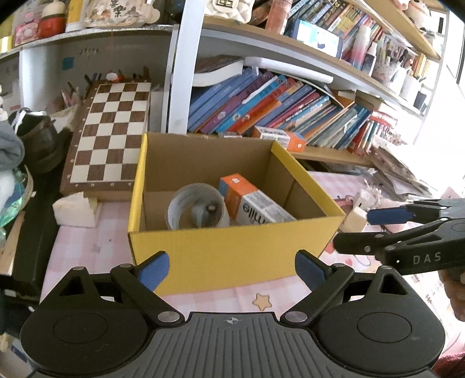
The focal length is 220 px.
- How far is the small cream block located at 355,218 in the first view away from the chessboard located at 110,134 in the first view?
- Around 49.5 cm.
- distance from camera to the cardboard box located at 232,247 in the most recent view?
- The depth is 20.8 cm.
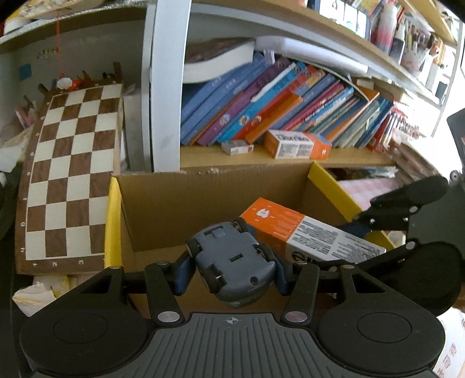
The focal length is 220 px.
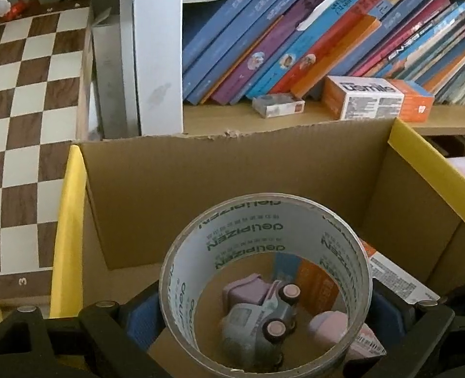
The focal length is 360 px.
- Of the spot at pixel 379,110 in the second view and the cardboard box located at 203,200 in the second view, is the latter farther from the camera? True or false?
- False
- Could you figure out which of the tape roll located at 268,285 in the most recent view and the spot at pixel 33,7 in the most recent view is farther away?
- That would be the spot at pixel 33,7 in the most recent view.
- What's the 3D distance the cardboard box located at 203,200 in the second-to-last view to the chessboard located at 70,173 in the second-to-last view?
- Just about 16.8 cm.
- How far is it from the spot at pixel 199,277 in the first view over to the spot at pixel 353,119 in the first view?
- They're about 71.0 cm apart.
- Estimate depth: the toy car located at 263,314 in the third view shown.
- Roughly 20.4 cm from the viewpoint.
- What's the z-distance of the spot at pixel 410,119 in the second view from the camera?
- It's roughly 59.1 cm from the lens.
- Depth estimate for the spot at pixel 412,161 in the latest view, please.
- 24.2 cm from the camera.
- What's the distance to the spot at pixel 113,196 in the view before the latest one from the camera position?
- Looks like 16.3 cm.
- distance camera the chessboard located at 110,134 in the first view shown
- It's roughly 33.9 cm from the lens.
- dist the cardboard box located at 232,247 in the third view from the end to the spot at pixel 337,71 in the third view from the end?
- 65.4 cm
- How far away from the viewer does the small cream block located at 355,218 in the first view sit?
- Depth: 38.5 cm.
